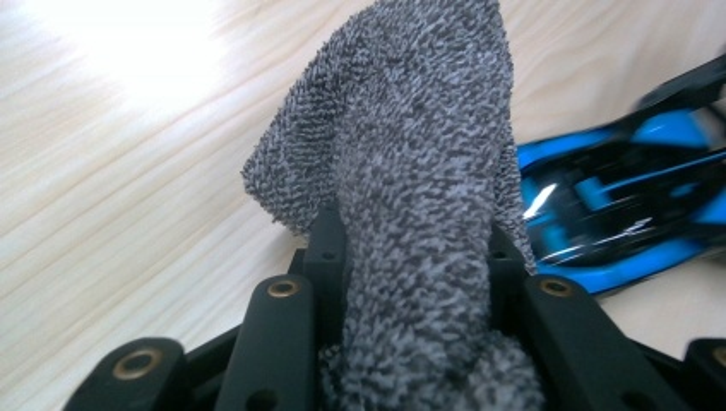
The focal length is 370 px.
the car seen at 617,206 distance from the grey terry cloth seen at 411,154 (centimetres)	9.9
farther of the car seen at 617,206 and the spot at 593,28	spot at 593,28
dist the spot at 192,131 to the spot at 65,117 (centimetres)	5.5
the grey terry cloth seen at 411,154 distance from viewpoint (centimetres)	7.0
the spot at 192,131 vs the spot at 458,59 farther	spot at 192,131
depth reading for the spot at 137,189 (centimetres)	15.0
